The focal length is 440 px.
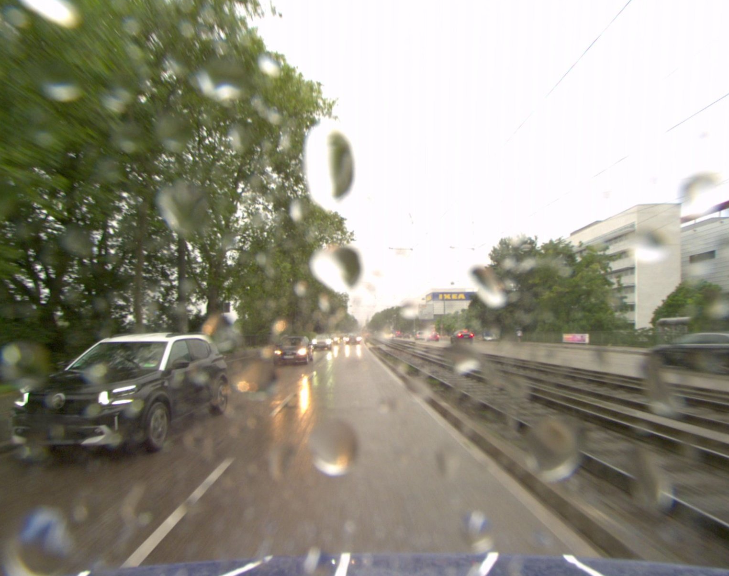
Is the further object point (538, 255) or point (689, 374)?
point (538, 255)

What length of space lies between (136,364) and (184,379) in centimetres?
138

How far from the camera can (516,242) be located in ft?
218

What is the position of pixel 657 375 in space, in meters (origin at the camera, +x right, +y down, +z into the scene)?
(10.85, 3.30, 16.44)

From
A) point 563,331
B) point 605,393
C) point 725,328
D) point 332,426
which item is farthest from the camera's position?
point 563,331

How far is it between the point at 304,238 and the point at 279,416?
60.7 ft

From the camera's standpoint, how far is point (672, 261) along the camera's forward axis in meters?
81.9

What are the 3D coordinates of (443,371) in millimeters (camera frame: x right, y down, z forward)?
(3391, 3722, 19013)

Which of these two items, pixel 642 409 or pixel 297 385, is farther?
pixel 297 385

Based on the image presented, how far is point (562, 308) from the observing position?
56.4 meters

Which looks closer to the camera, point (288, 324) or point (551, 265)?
point (551, 265)

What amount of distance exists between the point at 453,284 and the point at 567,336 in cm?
1835

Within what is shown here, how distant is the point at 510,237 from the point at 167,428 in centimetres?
7065

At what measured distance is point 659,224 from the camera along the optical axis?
82.6m

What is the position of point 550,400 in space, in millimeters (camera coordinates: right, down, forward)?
(4440, 2737, 10410)

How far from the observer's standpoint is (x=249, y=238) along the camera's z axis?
38.6 metres

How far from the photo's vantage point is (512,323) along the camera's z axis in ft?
202

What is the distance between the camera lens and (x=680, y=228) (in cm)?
8242

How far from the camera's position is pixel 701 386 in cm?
1295

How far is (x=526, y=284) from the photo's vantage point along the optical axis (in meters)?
63.9

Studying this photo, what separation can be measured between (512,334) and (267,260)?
126 ft

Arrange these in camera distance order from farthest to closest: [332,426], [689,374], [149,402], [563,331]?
[563,331]
[689,374]
[332,426]
[149,402]

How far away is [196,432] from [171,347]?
1.56 m
